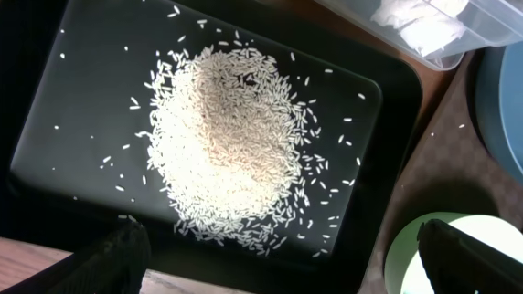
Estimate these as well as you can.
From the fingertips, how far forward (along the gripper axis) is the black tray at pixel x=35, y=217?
roughly 82 mm
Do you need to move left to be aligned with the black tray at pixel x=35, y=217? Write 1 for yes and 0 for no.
1
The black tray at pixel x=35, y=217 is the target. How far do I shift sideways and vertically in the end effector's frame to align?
left 166 mm; down 67 mm
